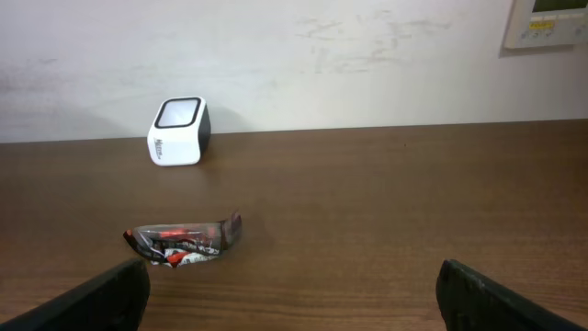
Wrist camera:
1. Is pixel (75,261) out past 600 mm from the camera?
no
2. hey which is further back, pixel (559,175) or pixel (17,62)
Probably pixel (17,62).
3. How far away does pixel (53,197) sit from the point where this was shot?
474 mm or so.
